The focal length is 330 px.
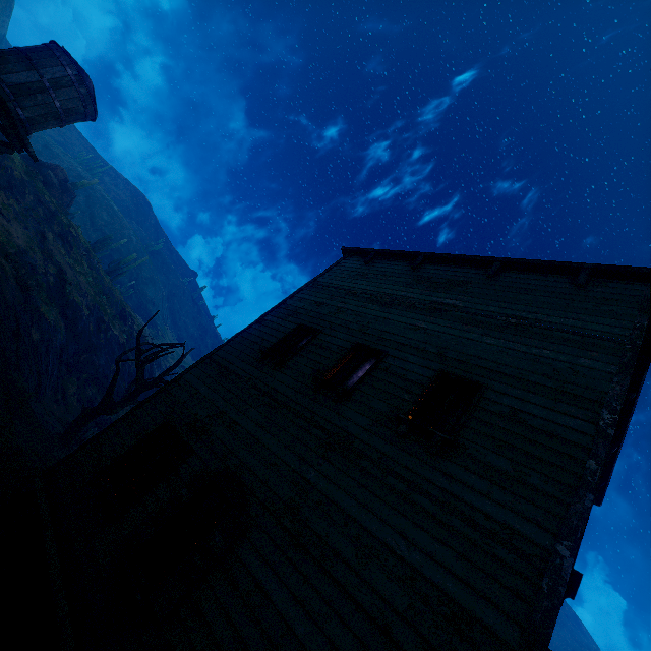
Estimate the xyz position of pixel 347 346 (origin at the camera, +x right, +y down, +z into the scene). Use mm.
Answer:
(495, 472, 7371)

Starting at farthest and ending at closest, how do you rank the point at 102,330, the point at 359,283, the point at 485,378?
the point at 102,330 → the point at 359,283 → the point at 485,378

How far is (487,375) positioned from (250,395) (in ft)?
15.2

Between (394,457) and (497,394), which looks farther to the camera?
(497,394)

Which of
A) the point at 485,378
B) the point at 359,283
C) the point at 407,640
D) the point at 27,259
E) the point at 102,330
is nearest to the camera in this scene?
the point at 407,640

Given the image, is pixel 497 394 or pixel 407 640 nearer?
pixel 407 640

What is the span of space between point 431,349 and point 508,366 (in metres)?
1.38

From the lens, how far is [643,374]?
24.2 feet

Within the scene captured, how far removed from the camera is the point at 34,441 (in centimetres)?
1102

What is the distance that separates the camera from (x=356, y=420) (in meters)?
5.61

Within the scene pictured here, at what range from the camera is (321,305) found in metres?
9.26

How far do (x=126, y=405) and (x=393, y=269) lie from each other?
12.9 meters

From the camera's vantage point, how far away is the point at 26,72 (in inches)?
449

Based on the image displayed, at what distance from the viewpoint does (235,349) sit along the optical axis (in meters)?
8.66

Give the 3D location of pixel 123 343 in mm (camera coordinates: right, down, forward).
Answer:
(-17534, 1546, 28266)

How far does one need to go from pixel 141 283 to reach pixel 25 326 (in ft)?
152

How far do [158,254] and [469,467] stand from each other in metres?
88.0

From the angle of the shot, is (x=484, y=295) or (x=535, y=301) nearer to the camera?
(x=535, y=301)

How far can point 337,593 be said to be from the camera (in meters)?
3.71

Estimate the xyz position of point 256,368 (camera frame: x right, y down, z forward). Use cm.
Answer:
(-161, 102, 766)

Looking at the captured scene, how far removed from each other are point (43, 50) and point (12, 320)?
10.4m

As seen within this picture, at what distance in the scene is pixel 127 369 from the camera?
27.7 meters

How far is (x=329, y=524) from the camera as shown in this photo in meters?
4.33
